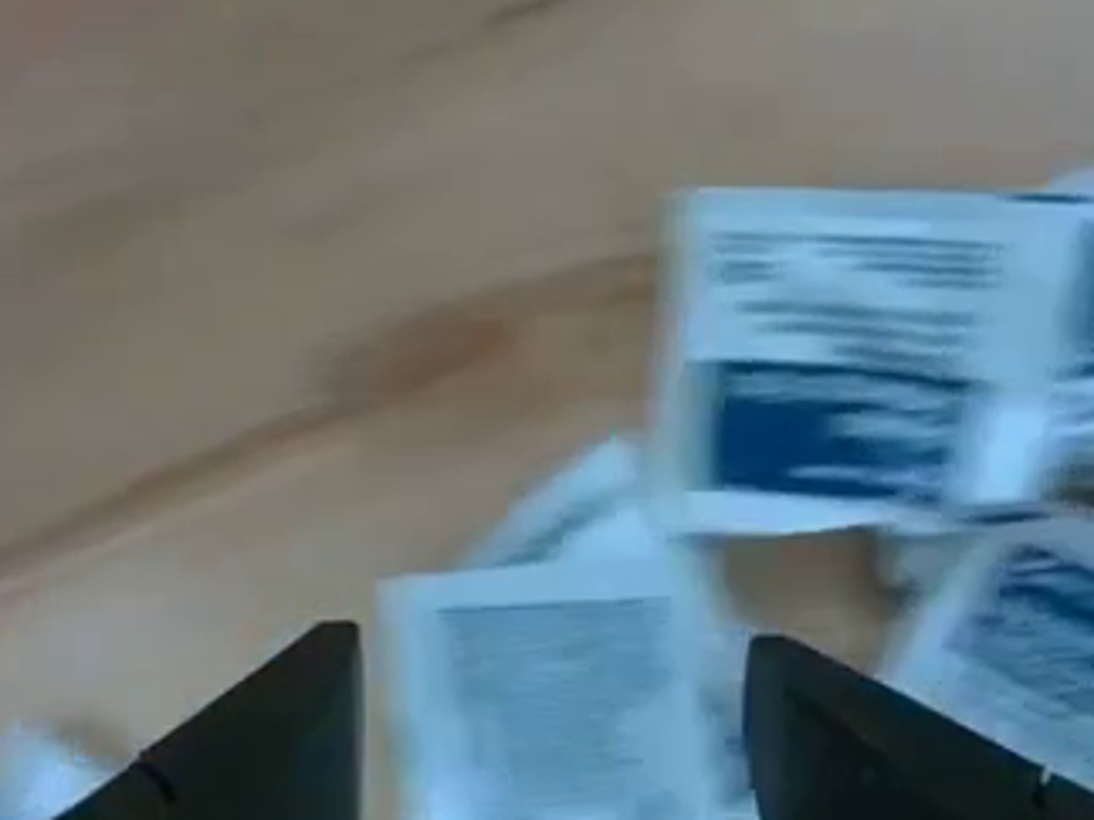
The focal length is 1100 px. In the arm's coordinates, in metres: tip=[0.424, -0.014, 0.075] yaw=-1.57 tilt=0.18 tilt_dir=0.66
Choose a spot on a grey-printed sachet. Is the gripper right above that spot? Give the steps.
Grey-printed sachet: pixel (536, 713)
Spot straight below the gripper: (573, 557)
Error right in the image ≈ -0.005 m
Error up in the image ≈ -0.022 m
Image right, in the arm's axes = (cos(yaw), sin(yaw)) = (cos(-1.57), sin(-1.57)) = (0.001, -1.000)
Image up, in the arm's axes = (-sin(yaw), cos(yaw)) = (1.000, 0.001)
Move = error right × image right + error up × image up = -0.005 × (0.001, -1.000) + (-0.022) × (1.000, 0.001) = (-0.022, 0.005) m
Goal = tip + move = (0.424, -0.014) + (-0.022, 0.005) = (0.402, -0.009) m
Distance to move = √((-0.022)² + 0.005²) = 0.023 m
Lined up (within 0.02 m)? 0.023 ≥ 0.02, so no
